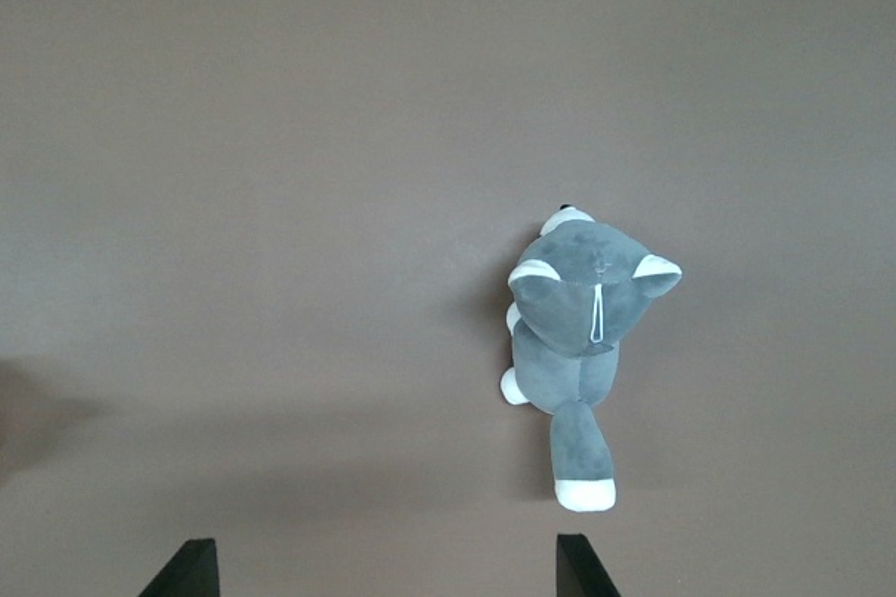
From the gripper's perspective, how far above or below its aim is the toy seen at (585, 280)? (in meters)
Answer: 0.069 meters up
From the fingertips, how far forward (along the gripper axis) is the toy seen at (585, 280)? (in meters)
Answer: ~0.302 meters
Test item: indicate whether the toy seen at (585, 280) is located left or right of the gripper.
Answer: right
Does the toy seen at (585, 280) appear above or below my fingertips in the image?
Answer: above
